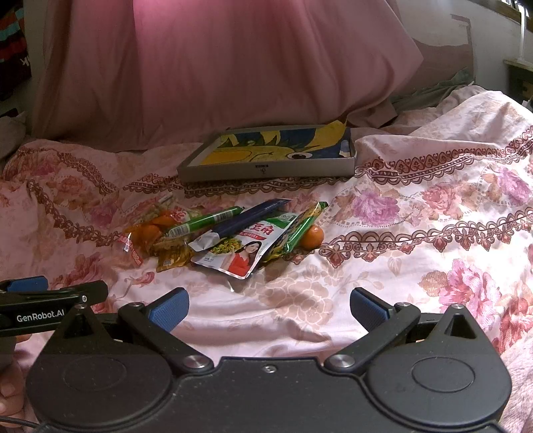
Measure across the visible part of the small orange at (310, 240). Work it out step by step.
Physical size ≈ 3.6 cm
Opposite edges: (304, 250), (321, 228)
Apparent size = √((321 - 304)² + (250 - 228)²) = 28 px
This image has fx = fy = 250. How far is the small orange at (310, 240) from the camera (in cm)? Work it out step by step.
Depth = focal length · physical size / apparent size = 250 · 3.6 / 28 = 32.1 cm
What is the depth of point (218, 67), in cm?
65.0
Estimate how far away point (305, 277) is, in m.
0.287
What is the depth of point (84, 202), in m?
0.499
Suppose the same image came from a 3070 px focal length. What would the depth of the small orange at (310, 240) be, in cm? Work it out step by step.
Depth = focal length · physical size / apparent size = 3070 · 3.6 / 28 = 394.7 cm
